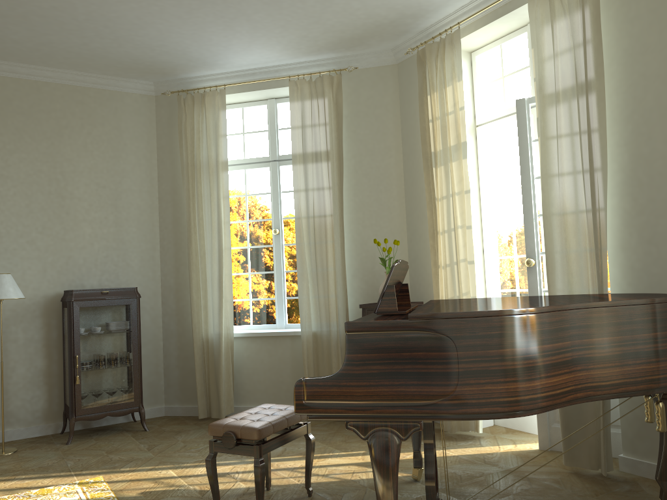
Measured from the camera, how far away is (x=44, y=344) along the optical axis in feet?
18.5

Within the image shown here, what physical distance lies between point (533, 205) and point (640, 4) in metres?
1.49

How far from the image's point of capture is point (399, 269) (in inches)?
125

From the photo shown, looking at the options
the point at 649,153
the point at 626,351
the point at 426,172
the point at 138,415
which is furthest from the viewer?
the point at 138,415

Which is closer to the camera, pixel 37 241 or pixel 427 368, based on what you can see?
pixel 427 368

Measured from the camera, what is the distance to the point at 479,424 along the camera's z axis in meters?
4.64

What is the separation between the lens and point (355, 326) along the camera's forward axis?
2519mm

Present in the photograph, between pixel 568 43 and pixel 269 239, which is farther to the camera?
pixel 269 239

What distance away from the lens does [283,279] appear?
247 inches

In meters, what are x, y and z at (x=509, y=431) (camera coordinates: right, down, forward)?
(1.50, 1.54, 4.91)

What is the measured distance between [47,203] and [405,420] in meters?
4.69

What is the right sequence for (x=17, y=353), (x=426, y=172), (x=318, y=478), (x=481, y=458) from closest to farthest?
(x=318, y=478) < (x=481, y=458) < (x=426, y=172) < (x=17, y=353)

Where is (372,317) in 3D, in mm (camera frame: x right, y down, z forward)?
(191, 332, 2841)

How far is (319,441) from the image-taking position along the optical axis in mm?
4894

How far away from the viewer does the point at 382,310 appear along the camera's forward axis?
9.57ft

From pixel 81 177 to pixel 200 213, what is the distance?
1263 millimetres

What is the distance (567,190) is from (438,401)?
2.19 meters

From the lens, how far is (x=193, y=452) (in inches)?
187

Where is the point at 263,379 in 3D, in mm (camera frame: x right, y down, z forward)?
(-722, 1334, 5958)

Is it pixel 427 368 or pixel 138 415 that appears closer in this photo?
pixel 427 368

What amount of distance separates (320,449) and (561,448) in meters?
1.83

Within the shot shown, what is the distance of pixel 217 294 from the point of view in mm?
5857

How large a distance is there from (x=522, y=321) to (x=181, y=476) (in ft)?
9.38
